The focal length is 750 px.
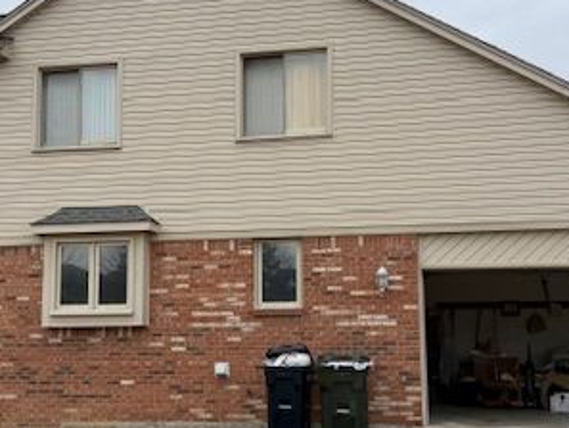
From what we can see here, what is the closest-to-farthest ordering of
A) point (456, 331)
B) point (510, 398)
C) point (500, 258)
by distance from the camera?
1. point (500, 258)
2. point (510, 398)
3. point (456, 331)

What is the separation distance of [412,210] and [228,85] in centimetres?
325

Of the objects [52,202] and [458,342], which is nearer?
[52,202]

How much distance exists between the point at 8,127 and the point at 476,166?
275 inches

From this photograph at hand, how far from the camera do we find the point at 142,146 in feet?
36.5

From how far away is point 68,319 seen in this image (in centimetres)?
1073

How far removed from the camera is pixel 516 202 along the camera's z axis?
10141mm

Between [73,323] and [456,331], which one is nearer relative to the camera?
[73,323]

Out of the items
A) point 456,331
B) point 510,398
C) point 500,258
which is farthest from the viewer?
point 456,331

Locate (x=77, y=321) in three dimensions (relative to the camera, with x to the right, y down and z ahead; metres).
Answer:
(-2.99, 1.55, 10.71)

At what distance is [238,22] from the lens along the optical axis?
1118cm

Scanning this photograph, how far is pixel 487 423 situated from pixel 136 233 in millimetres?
5833

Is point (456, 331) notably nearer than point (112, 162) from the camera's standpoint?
No

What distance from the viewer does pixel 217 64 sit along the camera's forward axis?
1113 centimetres

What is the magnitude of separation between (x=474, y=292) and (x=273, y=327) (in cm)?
669

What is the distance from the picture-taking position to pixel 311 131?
10.8 metres

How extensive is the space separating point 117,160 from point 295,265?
3.11m

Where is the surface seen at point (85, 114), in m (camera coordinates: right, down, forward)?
(-3.06, -1.52, 11.48)

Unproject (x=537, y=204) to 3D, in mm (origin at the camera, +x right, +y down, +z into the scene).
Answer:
(3399, -124, 10088)

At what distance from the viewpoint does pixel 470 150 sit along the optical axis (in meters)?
10.3

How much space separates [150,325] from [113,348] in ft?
2.10

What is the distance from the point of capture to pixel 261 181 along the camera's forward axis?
35.2 ft

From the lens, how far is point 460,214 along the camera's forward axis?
33.6ft
